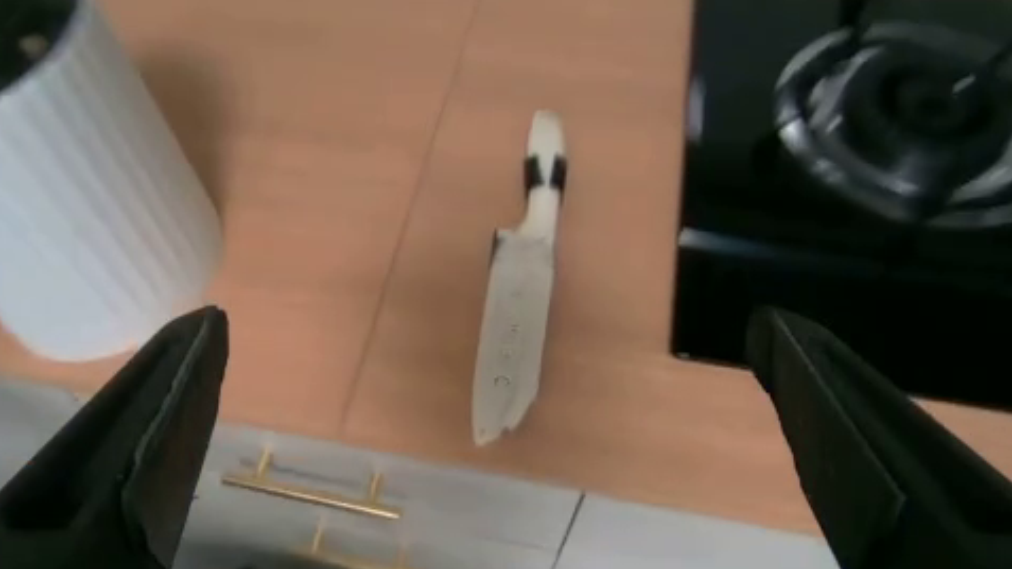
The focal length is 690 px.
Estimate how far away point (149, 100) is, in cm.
39.8
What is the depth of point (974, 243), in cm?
49.2
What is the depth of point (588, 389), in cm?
45.1
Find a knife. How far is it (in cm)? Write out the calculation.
Location: (520, 247)
Endpoints: (490, 275), (553, 283)
Apparent span = √((553 - 490)² + (283 - 275)²) = 64 px
Actual span ≈ 4.4 cm
Depth = focal length · actual span / apparent span = 690 · 4.4 / 64 = 47.4 cm
